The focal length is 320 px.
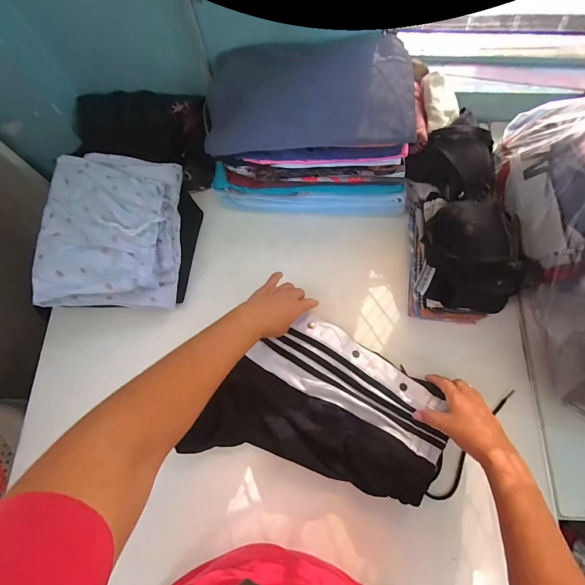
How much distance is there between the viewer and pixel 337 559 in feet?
1.44

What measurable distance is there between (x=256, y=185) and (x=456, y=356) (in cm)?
42.8

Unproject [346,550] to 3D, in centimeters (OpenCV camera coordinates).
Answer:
(7.5, 35.5, 44.4)

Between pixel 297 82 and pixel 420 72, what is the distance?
0.754 ft

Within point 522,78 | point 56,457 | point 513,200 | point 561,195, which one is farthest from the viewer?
point 522,78

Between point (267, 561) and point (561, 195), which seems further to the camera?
point (561, 195)

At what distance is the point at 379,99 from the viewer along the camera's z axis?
46.0 cm

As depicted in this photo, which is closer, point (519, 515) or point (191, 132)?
point (519, 515)

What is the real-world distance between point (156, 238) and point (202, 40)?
31.9 centimetres

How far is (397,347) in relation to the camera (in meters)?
0.52

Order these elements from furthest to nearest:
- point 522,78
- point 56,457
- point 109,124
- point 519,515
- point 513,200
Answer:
point 522,78, point 109,124, point 513,200, point 519,515, point 56,457

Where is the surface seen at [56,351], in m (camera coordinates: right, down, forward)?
(-0.391, 0.098, 0.534)

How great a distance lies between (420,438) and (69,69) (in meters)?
0.82

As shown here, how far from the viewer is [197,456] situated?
476 millimetres

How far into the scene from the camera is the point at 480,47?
627 millimetres

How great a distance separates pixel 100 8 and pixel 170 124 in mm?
253

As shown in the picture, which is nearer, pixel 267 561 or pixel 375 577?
pixel 267 561

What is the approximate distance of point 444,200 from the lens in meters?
0.53

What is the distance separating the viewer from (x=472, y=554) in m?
0.44

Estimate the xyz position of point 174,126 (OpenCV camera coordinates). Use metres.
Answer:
(-0.208, -0.291, 0.567)

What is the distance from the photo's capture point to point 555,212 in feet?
1.41

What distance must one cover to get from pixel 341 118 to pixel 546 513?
51.8 centimetres

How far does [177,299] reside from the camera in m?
0.53
